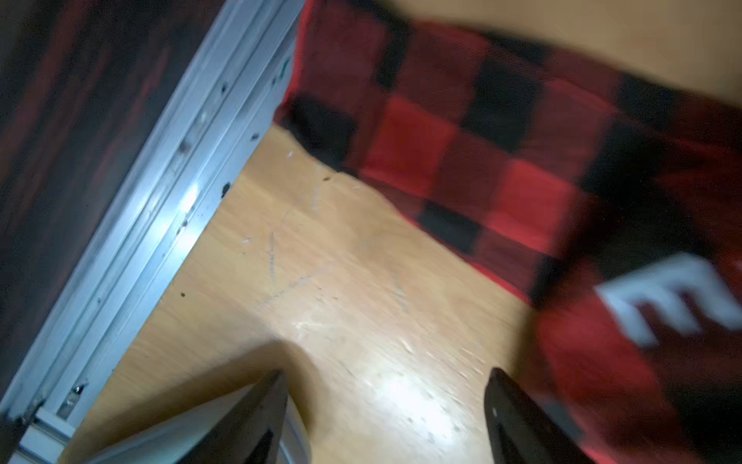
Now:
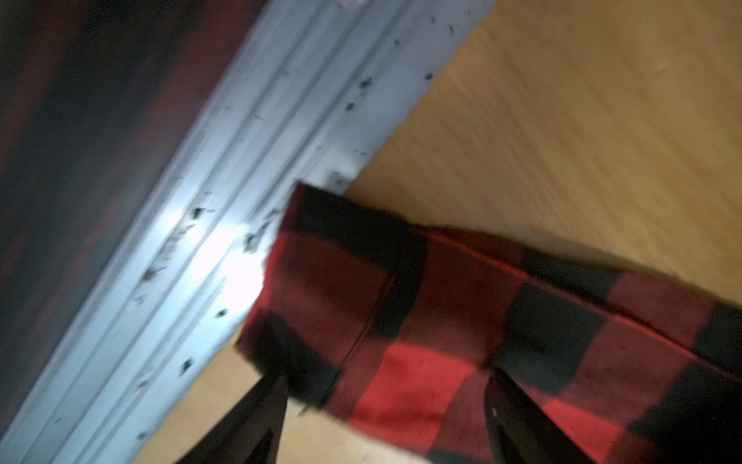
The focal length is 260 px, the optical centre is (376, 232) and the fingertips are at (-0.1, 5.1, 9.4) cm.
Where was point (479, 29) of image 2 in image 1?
out of view
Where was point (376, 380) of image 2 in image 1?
[380, 133]
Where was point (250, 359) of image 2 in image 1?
[286, 127]
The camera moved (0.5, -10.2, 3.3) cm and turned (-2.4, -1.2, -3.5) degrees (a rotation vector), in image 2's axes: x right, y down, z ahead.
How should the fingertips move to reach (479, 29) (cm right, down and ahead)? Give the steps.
In image 1: out of view, so can't triangulate
Depth ≈ 8.4 cm
Right of the camera ≈ 3.3 cm
Down from the camera ≈ -6.2 cm
Offset = (right, down, depth) - fingertips = (3.3, -6.2, 8.4) - (-0.1, 5.1, 9.4) = (3.4, -11.3, -1.0) cm
Would closing now pinch that exact spot? no
